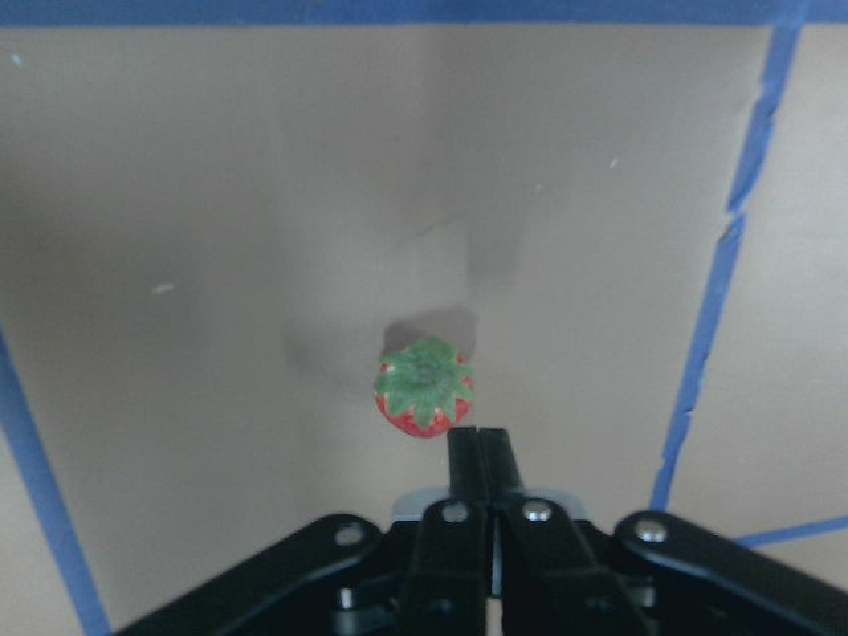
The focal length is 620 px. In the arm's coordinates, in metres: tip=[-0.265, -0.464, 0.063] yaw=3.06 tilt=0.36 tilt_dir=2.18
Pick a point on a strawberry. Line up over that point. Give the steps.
Strawberry: at (424, 390)
Where the gripper would land: (434, 362)
Error right in the image: about -0.004 m
Error up in the image: about -0.007 m
Image right, in the arm's axes = (cos(yaw), sin(yaw)) = (cos(3.06), sin(3.06)) = (-0.997, 0.082)
Image up, in the arm's axes = (-sin(yaw), cos(yaw)) = (-0.082, -0.997)
Move = error right * image right + error up * image up = -0.004 * (-0.997, 0.082) + (-0.007) * (-0.082, -0.997) = (0.005, 0.007) m
New position = tip + move = (-0.265, -0.464) + (0.005, 0.007) = (-0.260, -0.457) m
Distance to move = sqrt(0.005^2 + 0.007^2) = 0.009 m
Already lined up (within 0.02 m)? 0.009 < 0.02, so yes
